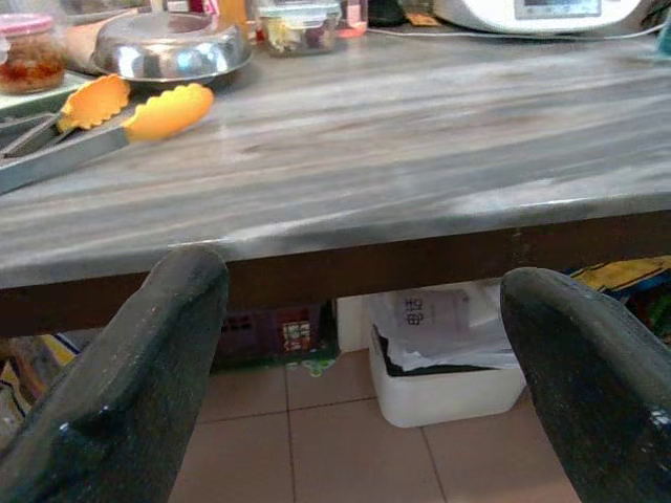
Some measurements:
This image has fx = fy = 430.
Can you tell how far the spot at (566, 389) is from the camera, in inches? 3.0 inches, roughly.
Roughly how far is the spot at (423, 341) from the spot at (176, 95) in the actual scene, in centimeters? 58.3 centimeters or so.
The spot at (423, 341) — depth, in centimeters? 77.1 centimeters or so.
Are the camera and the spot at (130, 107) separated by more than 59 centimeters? no
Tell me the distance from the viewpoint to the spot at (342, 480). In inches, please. Its depth is about 33.1 inches.
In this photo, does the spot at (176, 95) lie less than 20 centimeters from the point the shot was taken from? no
